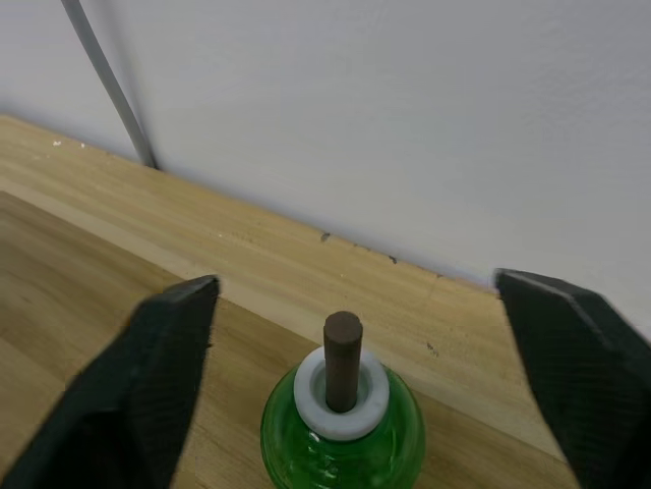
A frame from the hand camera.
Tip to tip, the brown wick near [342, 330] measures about 0.024 m.
